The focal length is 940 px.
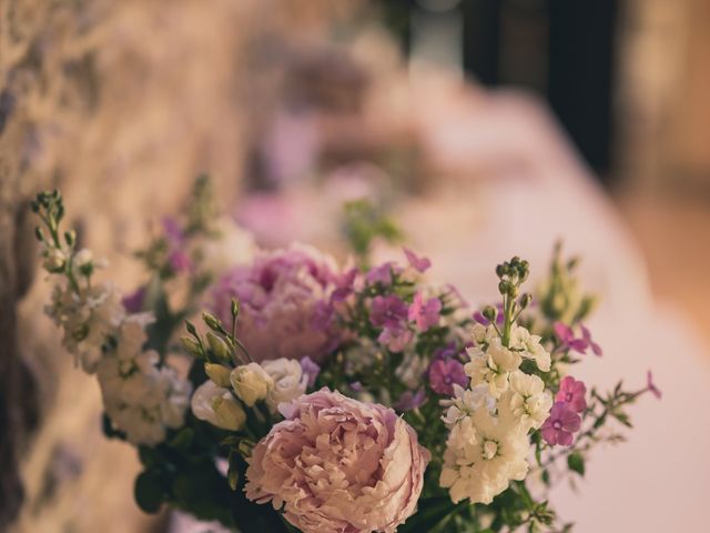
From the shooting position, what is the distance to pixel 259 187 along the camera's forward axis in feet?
9.09

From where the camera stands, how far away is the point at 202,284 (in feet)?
3.34

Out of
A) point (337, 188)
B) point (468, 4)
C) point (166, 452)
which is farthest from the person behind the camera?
point (468, 4)

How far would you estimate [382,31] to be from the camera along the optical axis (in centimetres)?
424

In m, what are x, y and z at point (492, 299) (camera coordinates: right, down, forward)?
(0.27, 0.06, 1.87)

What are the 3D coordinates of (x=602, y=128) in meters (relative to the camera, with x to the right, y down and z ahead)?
(1.79, -1.00, 6.82)

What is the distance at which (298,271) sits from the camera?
32.6 inches

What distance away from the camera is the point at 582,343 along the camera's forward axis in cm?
71

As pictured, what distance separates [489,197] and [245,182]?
27.9 inches

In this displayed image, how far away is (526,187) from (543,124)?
1.08m

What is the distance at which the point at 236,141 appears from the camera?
2.64m

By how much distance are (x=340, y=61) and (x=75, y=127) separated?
7.51 feet

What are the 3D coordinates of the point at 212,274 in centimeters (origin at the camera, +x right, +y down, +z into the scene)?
(-15, 1, 100)

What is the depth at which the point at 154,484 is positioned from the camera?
2.79 feet

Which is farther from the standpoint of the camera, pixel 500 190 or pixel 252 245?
pixel 500 190

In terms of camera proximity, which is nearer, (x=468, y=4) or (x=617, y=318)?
(x=617, y=318)

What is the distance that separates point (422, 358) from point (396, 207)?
1.55 m

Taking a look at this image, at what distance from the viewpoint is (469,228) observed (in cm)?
238

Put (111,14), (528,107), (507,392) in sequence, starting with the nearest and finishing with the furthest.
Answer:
(507,392)
(111,14)
(528,107)

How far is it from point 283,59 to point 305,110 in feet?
0.64

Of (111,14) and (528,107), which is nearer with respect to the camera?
(111,14)

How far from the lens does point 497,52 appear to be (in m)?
6.76

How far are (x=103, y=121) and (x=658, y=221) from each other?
17.6 ft
